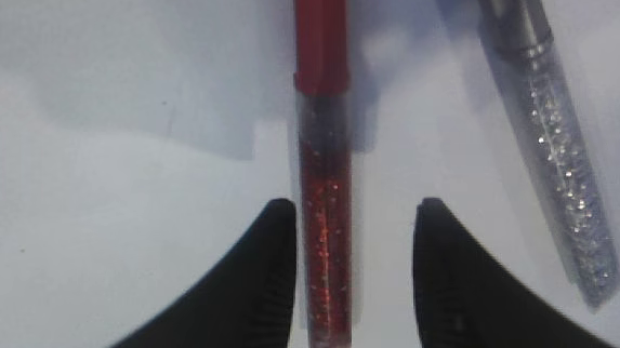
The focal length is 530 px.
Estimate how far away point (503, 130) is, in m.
0.149
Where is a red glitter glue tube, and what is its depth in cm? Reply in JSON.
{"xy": [322, 159], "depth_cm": 13.7}
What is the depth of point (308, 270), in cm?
15.6
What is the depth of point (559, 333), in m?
0.070
